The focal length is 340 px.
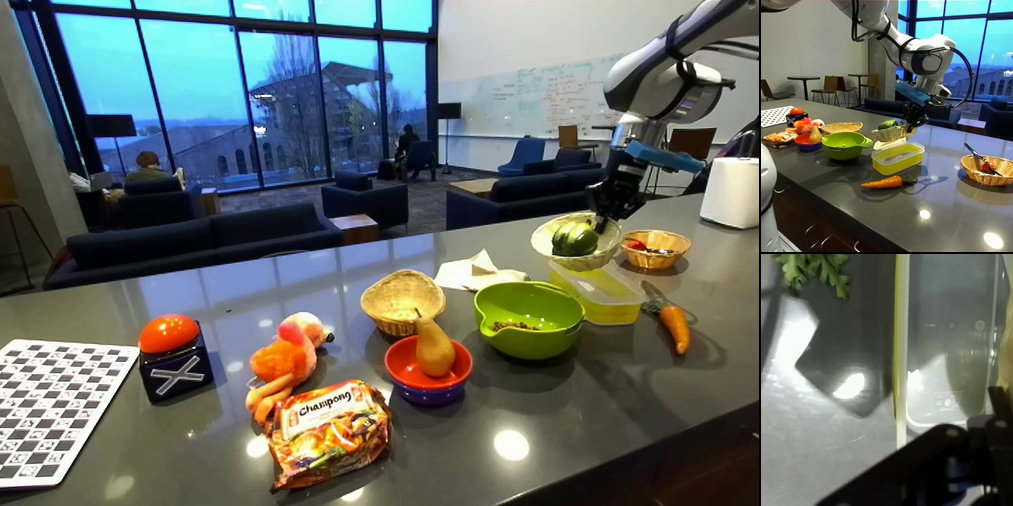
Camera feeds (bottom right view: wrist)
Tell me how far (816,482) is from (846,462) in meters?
0.03

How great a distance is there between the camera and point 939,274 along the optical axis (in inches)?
11.55

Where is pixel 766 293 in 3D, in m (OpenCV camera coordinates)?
(-0.090, -0.066, 0.285)

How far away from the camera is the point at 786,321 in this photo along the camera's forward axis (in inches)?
11.45

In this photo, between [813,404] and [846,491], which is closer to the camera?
[846,491]

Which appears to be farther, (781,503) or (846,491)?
(781,503)

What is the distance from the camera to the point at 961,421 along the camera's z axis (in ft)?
1.09

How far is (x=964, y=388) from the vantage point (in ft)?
1.06

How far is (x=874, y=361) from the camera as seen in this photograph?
0.31 meters

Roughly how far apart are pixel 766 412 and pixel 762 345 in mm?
56

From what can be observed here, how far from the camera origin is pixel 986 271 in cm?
29.7

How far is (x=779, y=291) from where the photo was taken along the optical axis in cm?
28.5

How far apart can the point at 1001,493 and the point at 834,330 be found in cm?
23.7

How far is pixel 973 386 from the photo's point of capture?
325 mm

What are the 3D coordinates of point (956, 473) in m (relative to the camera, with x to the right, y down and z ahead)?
(0.024, 0.033, 0.117)

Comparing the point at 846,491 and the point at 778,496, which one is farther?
the point at 778,496

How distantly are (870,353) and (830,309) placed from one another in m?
0.05

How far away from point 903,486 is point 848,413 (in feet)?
0.73

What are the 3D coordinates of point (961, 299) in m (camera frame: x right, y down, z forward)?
(0.066, -0.073, 0.301)

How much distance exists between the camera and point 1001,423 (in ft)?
0.40

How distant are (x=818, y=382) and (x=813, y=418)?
32mm
